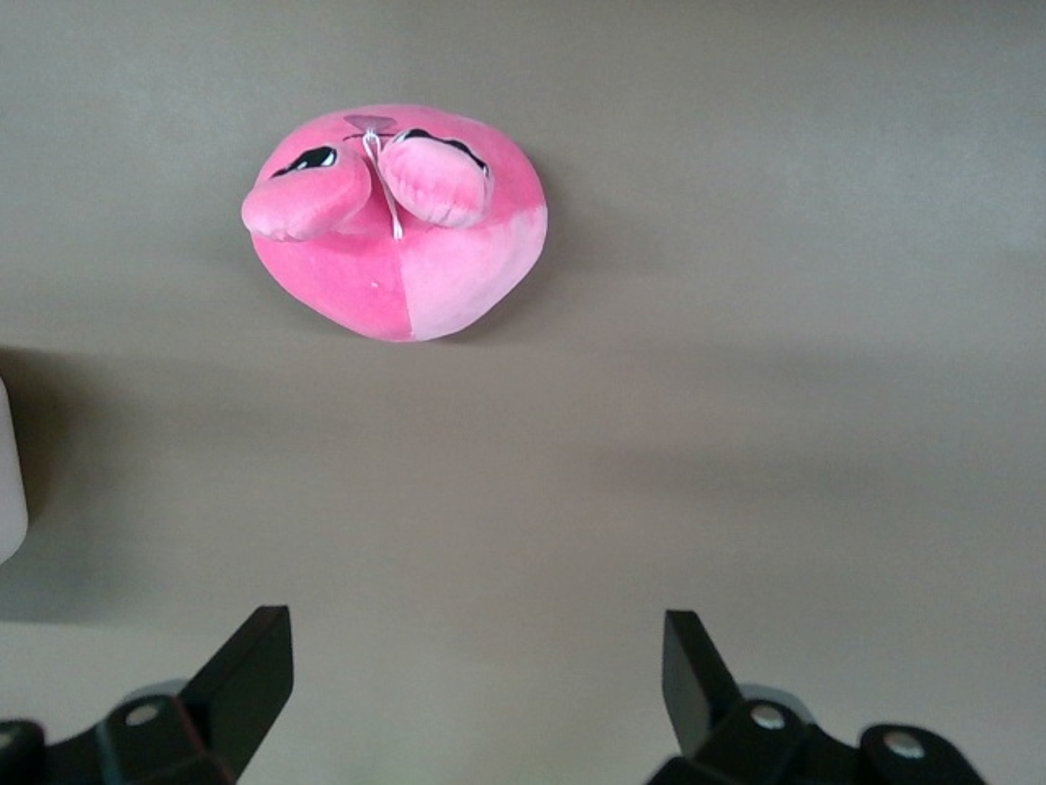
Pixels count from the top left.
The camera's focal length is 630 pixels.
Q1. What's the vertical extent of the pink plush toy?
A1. 8.2 in

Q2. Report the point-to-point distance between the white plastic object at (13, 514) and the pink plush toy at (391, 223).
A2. 17.3 in

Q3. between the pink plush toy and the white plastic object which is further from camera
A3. the white plastic object

